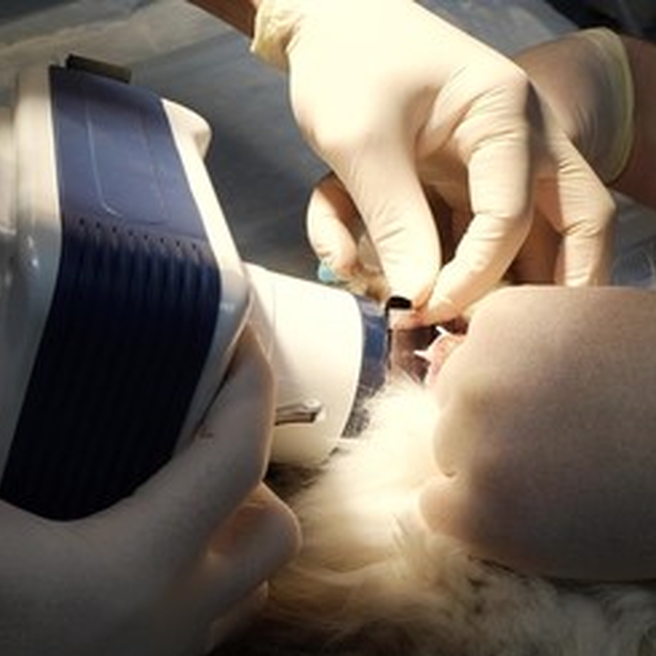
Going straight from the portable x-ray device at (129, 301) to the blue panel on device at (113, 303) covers 0.5cm.
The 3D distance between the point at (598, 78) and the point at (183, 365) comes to 29.7cm.
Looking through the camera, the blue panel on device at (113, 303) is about 51.0cm away.
